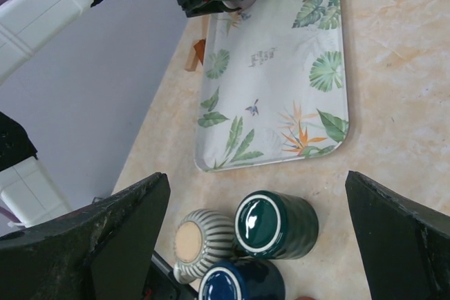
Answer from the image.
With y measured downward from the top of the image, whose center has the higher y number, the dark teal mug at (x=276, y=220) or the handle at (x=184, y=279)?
The handle.
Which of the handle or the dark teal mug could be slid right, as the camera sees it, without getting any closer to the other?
The dark teal mug.
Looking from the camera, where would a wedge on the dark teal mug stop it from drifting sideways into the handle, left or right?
Left.
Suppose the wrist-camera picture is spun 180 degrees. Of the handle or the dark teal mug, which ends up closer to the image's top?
The handle.
